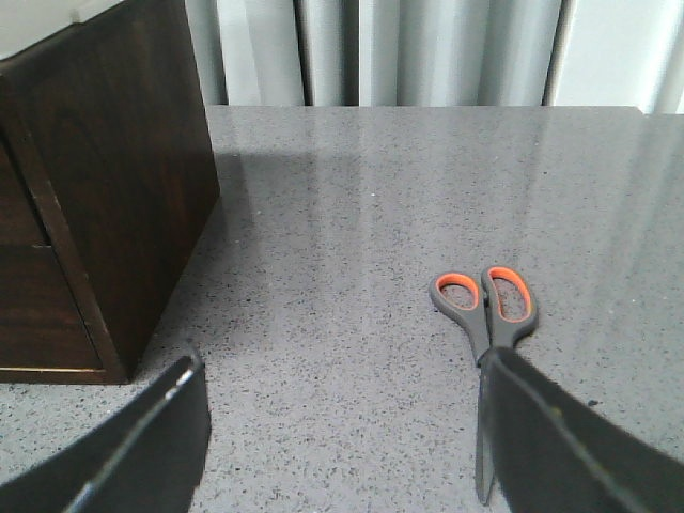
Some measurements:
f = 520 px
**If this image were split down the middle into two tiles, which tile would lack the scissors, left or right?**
left

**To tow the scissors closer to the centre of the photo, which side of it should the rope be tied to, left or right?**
left

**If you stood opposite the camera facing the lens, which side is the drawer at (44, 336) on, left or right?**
right

